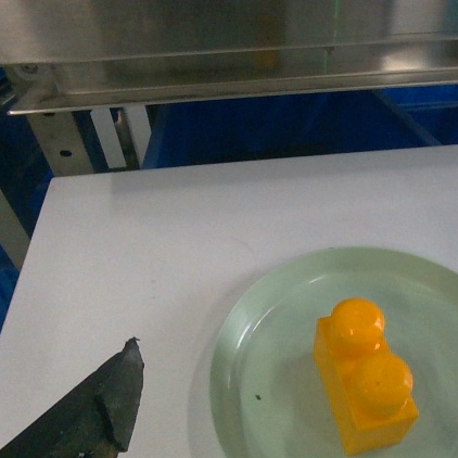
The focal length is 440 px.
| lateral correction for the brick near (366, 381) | right |
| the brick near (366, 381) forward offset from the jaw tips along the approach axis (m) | 0.065 |
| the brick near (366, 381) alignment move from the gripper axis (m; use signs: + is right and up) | 0.029, -0.069 |
